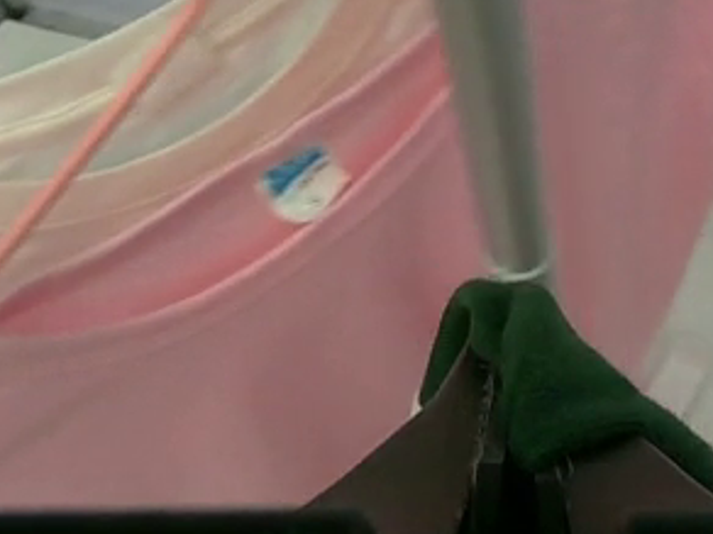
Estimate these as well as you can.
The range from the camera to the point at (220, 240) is 30.6 centimeters.
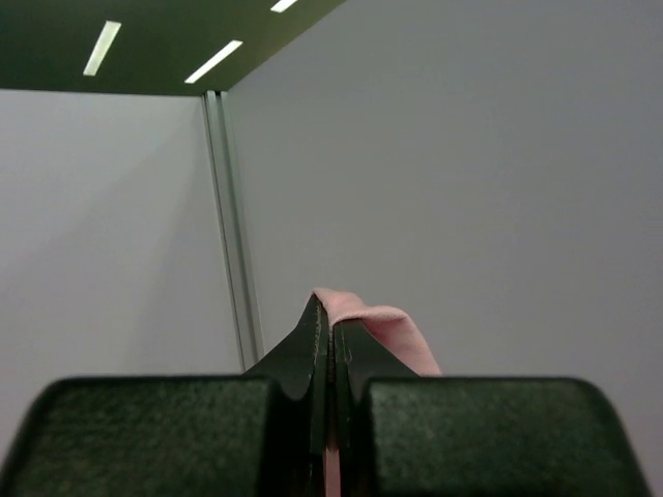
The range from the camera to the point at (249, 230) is 61.1 centimeters.
